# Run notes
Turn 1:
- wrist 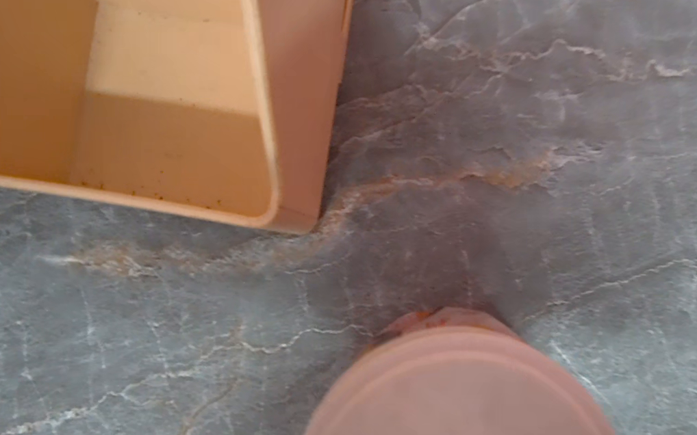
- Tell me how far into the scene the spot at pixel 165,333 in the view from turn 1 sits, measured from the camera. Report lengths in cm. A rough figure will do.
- ~17 centimetres
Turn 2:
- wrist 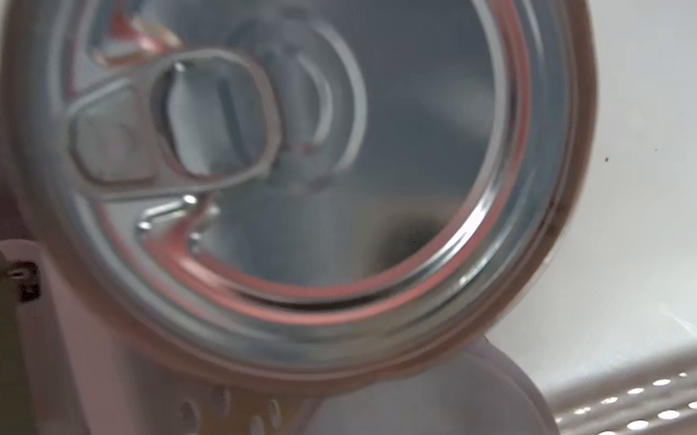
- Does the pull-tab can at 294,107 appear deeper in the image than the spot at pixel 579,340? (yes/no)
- no
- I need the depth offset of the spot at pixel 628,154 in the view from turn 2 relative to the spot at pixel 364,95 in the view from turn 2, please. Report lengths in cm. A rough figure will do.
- ~9 centimetres
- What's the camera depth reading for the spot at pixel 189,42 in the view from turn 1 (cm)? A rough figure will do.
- ~17 centimetres
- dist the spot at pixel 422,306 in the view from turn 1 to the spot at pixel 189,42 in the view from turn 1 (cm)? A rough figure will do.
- ~11 centimetres
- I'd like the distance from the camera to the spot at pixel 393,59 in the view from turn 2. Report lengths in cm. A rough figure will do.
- ~7 centimetres
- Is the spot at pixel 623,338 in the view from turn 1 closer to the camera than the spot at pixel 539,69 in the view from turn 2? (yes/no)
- no
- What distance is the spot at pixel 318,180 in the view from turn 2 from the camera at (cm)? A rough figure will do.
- ~7 centimetres
